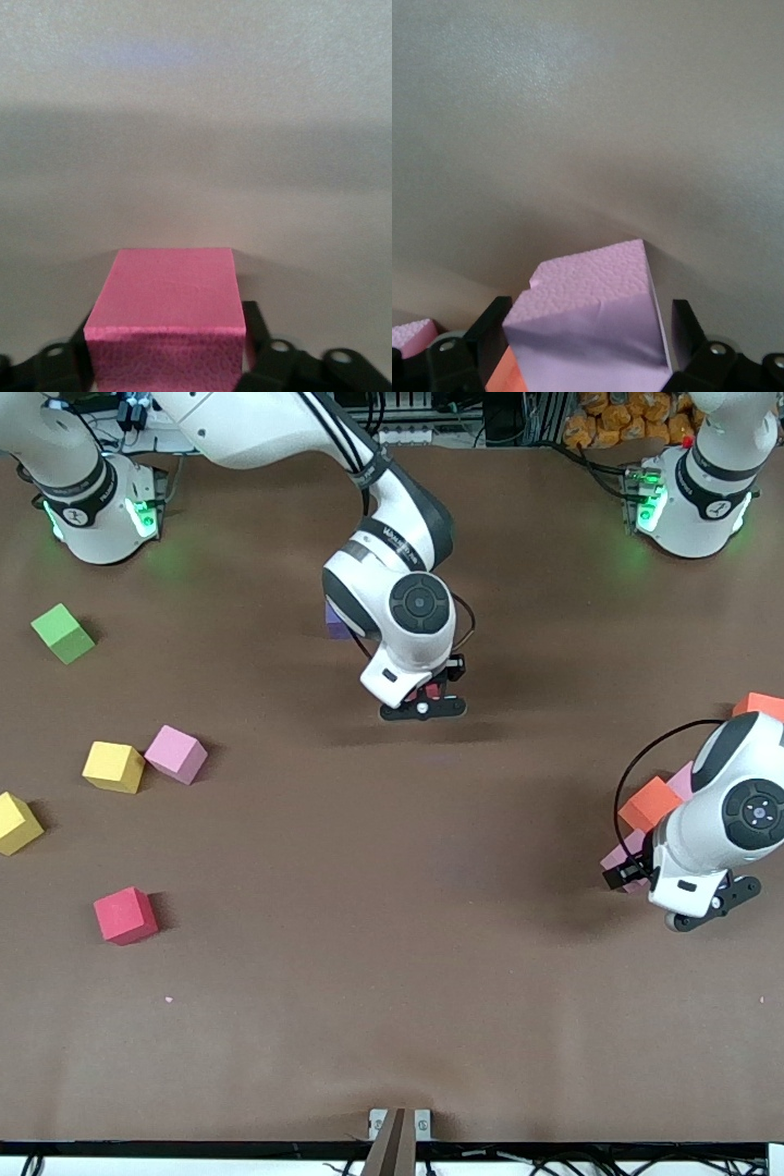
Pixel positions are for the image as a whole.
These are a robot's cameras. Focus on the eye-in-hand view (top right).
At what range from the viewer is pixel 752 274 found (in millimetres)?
171

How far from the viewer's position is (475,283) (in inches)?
7.56

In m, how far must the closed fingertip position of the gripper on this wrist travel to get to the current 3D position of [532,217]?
0.064

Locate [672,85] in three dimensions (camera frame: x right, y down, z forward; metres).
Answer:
(0.042, -0.055, 0.155)

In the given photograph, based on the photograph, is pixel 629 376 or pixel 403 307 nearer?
pixel 629 376

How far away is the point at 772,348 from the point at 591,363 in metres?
0.125

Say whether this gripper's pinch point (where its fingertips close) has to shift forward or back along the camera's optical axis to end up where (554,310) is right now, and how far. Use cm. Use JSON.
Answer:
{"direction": "back", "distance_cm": 4.0}

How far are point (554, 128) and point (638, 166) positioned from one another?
4.9cm

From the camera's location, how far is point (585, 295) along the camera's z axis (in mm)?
128

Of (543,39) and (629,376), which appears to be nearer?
(629,376)

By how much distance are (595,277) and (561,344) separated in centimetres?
3.2

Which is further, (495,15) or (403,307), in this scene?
(403,307)

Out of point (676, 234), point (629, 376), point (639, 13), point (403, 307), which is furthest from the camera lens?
point (403, 307)

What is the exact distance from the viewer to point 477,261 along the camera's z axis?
189mm

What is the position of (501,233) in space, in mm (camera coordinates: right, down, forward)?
(-49, 21, 183)

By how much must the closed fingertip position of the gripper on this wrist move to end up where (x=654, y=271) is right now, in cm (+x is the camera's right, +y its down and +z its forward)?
(3.6, -2.1, 1.4)

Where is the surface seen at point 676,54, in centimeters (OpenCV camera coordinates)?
(4.3, -6.9, 15.2)

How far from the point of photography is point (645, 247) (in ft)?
0.575

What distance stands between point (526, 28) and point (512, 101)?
0.036 metres

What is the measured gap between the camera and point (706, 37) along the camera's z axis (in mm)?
149

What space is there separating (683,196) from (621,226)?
3.7 centimetres

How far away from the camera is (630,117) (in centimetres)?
16.1

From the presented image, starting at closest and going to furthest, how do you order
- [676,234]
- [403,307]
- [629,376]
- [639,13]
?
[629,376]
[639,13]
[676,234]
[403,307]

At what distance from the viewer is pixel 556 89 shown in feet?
0.533

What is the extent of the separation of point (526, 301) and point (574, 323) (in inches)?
1.09

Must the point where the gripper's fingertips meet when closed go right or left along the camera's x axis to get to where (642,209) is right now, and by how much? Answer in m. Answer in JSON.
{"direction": "right", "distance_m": 0.027}

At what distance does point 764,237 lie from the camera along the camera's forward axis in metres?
0.166
